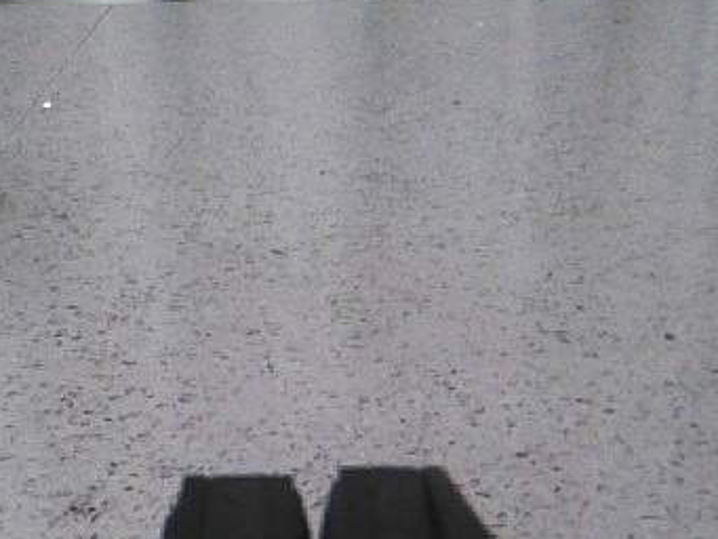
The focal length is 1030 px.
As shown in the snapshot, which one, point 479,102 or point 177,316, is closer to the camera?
point 177,316

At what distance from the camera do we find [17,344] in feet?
0.98

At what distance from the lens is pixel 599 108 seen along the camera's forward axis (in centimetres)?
48.1

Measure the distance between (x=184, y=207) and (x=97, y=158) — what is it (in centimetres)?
6.5

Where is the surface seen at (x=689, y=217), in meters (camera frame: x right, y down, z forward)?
(0.116, -0.018, 0.377)

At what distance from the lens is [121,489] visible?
9.63 inches

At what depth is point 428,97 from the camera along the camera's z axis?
0.49m

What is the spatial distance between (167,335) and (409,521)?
21.6 centimetres

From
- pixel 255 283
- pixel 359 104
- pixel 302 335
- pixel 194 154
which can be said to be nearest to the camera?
pixel 302 335

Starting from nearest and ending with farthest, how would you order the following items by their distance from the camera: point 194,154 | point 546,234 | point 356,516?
point 356,516
point 546,234
point 194,154

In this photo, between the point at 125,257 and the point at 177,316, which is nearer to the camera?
the point at 177,316

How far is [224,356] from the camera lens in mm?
296

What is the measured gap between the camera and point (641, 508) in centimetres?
24.1

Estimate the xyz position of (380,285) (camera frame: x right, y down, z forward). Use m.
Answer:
(0.007, 0.005, 0.333)

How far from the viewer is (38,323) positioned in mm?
311

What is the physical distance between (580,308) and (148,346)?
13.1 cm

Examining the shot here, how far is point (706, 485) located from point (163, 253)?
0.19 metres

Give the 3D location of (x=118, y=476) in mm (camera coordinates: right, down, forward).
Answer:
(-58, 50, 248)

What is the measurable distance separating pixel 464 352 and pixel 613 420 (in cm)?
4.7

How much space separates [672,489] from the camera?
24.8cm

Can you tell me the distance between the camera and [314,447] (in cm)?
26.0

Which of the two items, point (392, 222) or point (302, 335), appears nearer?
point (302, 335)

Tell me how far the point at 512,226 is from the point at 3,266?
0.18 meters
